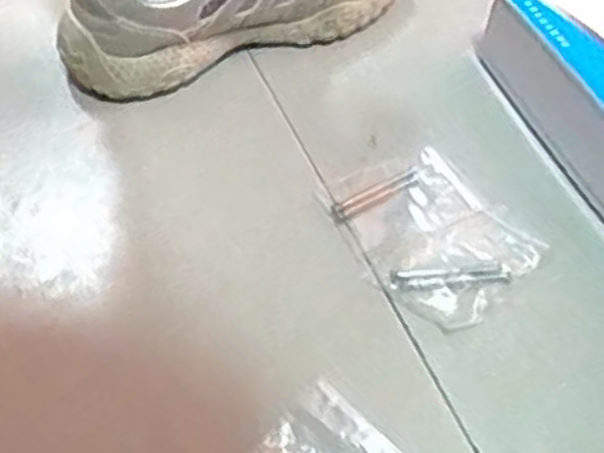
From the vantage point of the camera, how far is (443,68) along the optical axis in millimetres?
586

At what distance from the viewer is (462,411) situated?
415mm

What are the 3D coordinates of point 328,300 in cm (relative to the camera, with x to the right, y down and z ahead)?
(1.4, 4.0, 45.0)

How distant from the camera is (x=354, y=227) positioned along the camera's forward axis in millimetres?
467

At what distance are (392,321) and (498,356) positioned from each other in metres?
0.057

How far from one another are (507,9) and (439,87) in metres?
0.085

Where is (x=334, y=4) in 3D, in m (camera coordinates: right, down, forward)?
(0.021, -0.145, 0.542)

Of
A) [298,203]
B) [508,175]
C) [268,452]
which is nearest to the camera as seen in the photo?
[268,452]

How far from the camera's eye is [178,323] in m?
0.439

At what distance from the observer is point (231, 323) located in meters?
0.443

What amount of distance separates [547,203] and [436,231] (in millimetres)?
80

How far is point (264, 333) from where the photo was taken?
438 millimetres

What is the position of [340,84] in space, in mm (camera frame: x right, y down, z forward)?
(26, -94, 549)

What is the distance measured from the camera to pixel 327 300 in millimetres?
450

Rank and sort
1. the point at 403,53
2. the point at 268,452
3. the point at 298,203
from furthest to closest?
the point at 403,53 → the point at 298,203 → the point at 268,452

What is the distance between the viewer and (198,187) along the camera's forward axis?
48.8 centimetres

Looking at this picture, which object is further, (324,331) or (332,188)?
(332,188)

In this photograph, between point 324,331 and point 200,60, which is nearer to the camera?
point 324,331

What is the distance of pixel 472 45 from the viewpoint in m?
0.562

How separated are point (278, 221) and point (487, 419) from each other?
159 millimetres

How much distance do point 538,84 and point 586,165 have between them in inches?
2.39

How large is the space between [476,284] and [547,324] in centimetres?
4.2

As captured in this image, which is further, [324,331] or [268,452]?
[324,331]
